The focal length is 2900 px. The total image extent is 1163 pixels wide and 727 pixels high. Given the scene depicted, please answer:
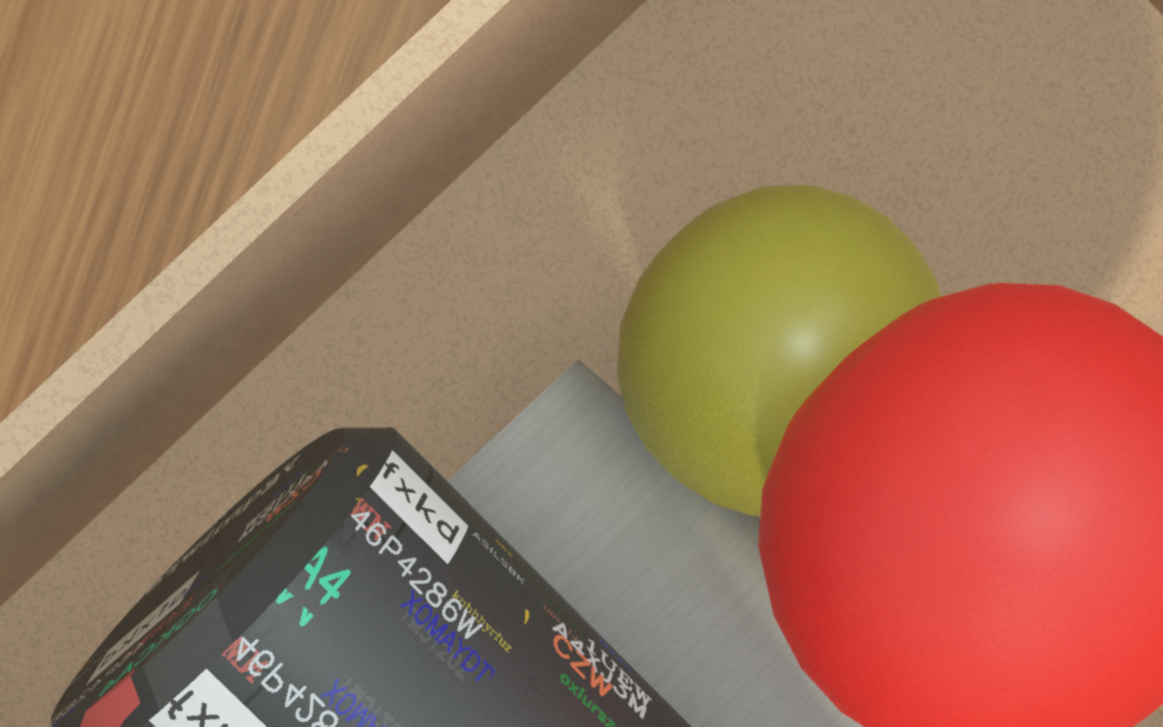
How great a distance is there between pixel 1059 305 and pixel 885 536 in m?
0.05

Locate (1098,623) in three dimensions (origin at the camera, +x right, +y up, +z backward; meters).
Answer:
(0.079, -0.040, -0.441)

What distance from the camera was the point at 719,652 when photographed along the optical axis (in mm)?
528

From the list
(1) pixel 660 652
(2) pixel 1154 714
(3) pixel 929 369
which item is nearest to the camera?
(3) pixel 929 369

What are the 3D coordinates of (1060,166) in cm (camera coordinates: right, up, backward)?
(9.8, 4.0, -59.2)

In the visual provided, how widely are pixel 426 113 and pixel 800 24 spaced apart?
0.15 m

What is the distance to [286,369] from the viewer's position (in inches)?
23.29

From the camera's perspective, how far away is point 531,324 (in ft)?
1.94

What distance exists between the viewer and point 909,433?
447 mm

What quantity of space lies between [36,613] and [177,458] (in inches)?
1.68

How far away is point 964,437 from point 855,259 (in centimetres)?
7.5

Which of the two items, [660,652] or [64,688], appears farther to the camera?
[64,688]

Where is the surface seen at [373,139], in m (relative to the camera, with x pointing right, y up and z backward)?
(-0.031, 0.034, -0.436)

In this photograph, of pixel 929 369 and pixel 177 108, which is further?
pixel 177 108

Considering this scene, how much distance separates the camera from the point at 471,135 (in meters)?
0.54

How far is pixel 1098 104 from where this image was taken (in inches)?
23.30

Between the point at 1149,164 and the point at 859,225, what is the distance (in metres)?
0.10

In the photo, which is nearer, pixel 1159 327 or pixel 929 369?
pixel 929 369

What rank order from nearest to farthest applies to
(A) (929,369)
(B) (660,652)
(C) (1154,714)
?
(A) (929,369) → (B) (660,652) → (C) (1154,714)

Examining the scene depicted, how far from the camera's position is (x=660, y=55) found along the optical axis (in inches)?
23.31

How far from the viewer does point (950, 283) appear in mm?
592

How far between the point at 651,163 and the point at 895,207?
0.166 ft

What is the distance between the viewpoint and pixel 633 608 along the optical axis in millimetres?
530
